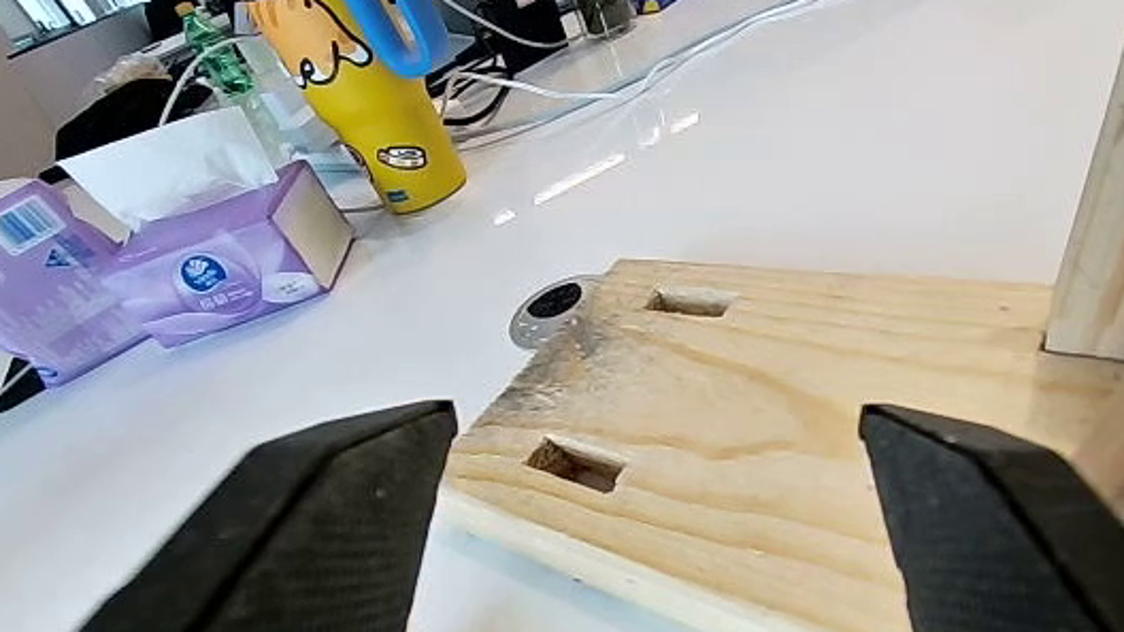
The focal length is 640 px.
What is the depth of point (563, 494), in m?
0.191
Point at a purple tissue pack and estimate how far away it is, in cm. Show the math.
Position in the image: (226, 264)
Edge pixels: (208, 208), (252, 318)
Span in the image = sqrt((252 - 208)**2 + (318 - 208)**2) = 118 px
Actual span ~ 7.2 cm
Distance = focal length * actual span / span in the image = 640 * 7.2 / 118 = 39.1 cm
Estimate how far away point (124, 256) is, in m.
0.400
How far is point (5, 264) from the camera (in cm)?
39.4
